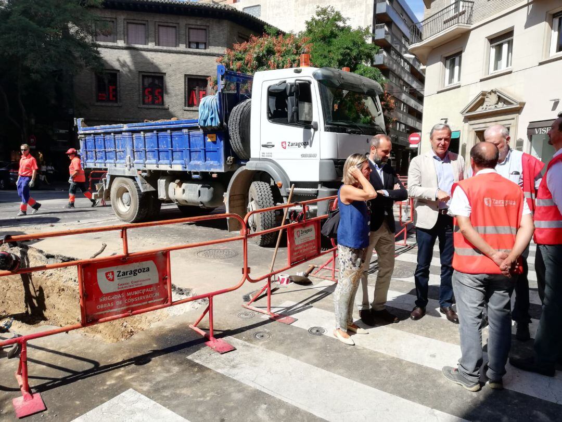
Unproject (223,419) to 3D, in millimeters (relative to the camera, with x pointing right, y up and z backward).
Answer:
(-387, -1401, -2773)

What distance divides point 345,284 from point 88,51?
26.7 metres

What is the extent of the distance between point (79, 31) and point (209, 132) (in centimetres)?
2181

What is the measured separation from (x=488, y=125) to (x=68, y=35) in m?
23.4

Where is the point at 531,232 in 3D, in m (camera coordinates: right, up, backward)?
(1.76, -0.15, -2.90)

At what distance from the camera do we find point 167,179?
1045cm

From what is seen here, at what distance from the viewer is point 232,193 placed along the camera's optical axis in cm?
831

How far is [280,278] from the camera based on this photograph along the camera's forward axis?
518 centimetres

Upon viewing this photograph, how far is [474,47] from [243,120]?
14.1 metres

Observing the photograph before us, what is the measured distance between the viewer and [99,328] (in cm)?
504

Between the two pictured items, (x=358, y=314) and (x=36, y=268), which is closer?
(x=36, y=268)

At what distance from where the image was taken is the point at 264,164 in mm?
7637

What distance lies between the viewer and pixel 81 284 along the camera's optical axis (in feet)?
10.9

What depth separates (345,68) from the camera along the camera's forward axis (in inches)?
319

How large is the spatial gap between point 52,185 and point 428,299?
26.7 metres

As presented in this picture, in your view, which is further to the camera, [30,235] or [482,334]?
[482,334]

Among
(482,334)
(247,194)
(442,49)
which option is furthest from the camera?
(442,49)

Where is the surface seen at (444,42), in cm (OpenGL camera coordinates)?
(783, 809, -1977)

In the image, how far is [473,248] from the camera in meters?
2.98

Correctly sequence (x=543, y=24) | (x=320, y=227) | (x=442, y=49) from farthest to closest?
(x=442, y=49)
(x=543, y=24)
(x=320, y=227)

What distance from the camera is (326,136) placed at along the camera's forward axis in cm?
688

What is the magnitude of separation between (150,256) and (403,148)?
53.2 metres

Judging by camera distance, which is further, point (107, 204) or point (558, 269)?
point (107, 204)
